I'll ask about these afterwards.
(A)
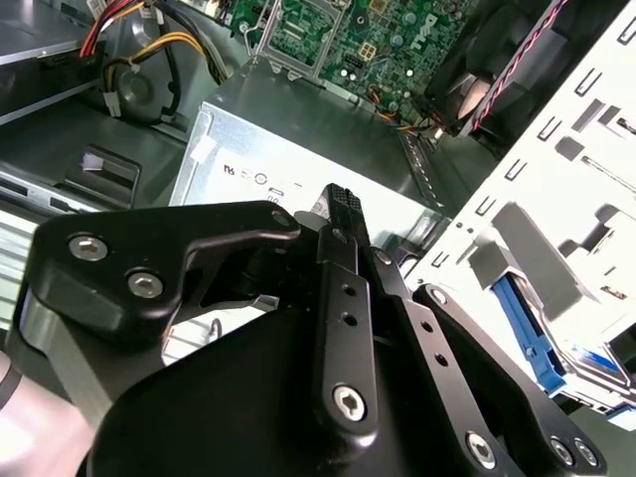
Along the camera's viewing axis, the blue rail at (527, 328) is three hundred thirty millimetres out.
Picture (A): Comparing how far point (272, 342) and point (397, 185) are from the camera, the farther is point (397, 185).
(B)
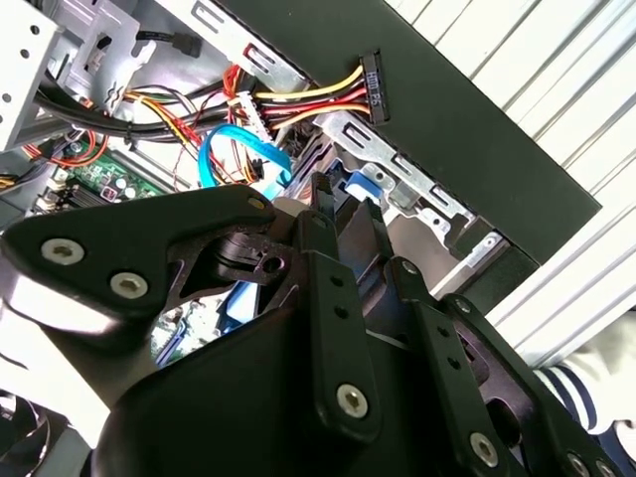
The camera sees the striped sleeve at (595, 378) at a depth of four hundred twenty-one millimetres.
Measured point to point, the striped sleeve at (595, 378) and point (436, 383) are four hundred fifty-eight millimetres apart.
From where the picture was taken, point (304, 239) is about one hundred nine millimetres away.
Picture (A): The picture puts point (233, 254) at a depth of one hundred four millimetres.
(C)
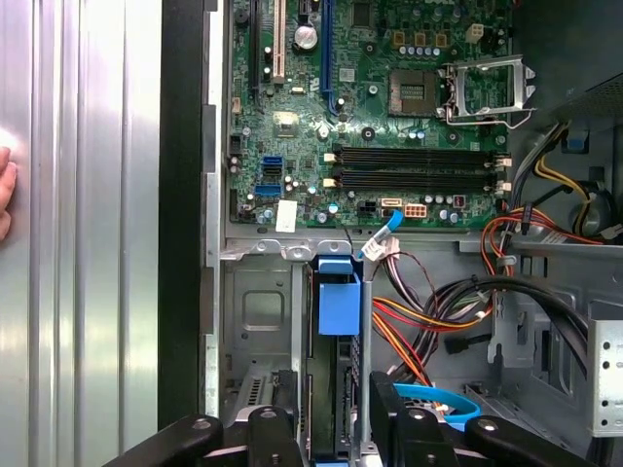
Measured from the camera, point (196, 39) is one hundred seventy-four millimetres away.
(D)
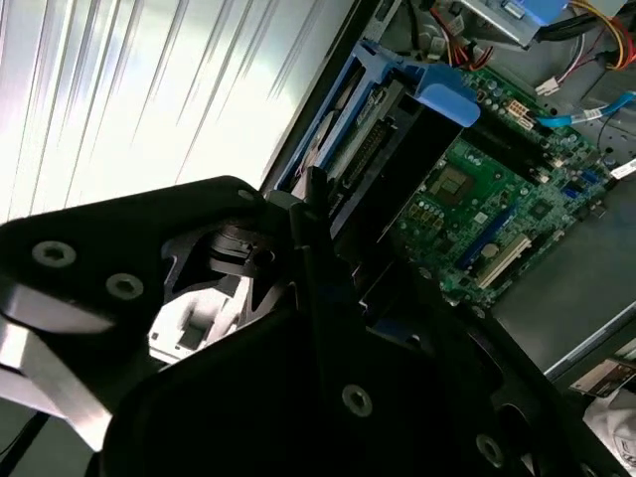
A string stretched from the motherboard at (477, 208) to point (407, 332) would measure four hundred three millimetres.
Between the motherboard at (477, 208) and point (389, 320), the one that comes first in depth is point (389, 320).
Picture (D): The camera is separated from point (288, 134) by four hundred forty-five millimetres.
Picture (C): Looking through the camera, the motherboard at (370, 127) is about three hundred thirty-two millimetres away.
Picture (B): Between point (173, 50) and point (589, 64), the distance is three hundred twenty-two millimetres.
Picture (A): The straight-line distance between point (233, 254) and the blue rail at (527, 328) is three hundred ten millimetres.
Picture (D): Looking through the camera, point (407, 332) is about one hundred six millimetres away.
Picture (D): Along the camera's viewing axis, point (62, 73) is four hundred twenty-eight millimetres out.
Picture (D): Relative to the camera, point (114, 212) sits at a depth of eighty-two millimetres.
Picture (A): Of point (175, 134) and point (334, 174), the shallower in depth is point (334, 174).
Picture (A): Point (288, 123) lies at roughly two hundred nineteen millimetres from the camera.
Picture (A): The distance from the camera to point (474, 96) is two hundred nineteen millimetres.
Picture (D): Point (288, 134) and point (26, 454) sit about one thousand five hundred twenty-one millimetres from each other.
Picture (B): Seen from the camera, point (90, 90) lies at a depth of two hundred fifty millimetres.
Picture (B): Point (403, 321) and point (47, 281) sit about seventy-nine millimetres from each other.
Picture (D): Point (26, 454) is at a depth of one thousand two hundred ninety-eight millimetres.
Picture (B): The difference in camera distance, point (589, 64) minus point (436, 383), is two hundred twenty-seven millimetres.
